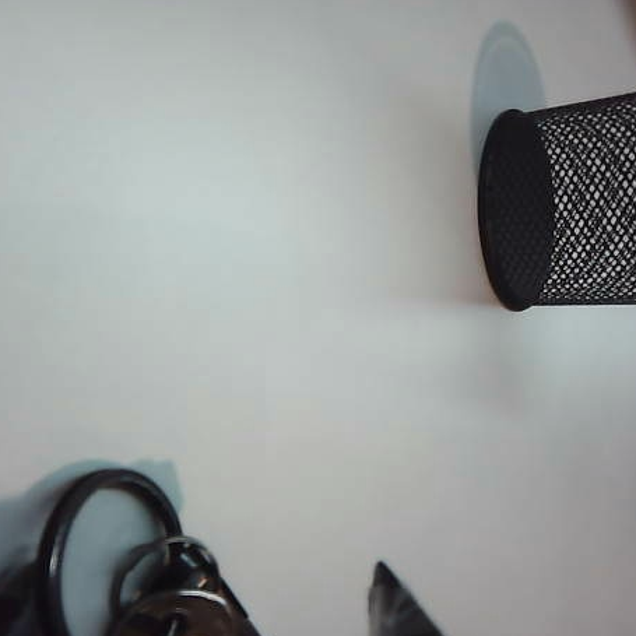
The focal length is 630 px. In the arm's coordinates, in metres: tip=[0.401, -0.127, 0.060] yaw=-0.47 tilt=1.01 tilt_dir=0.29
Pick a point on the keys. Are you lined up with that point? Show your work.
Keys: at (155, 611)
Where the gripper would land, going straight down: (98, 556)
Offset right in the picture ≈ 0.009 m
Offset up in the picture ≈ -0.010 m
Picture right, in the arm's axes = (cos(yaw), sin(yaw)) = (cos(-0.47), sin(-0.47)) = (0.892, -0.453)
Picture up, in the arm's axes = (-sin(yaw), cos(yaw)) = (0.453, 0.892)
Move = offset right × picture right + offset up × picture up = 0.009 × (0.892, -0.453) + (-0.010) × (0.453, 0.892) = (0.003, -0.013) m
Goal = tip + move = (0.401, -0.127) + (0.003, -0.013) = (0.404, -0.140) m
Length of the move = √(0.003² + (-0.013)²) = 0.013 m
Lined up (within 0.02 m)? 0.013 < 0.02, so yes
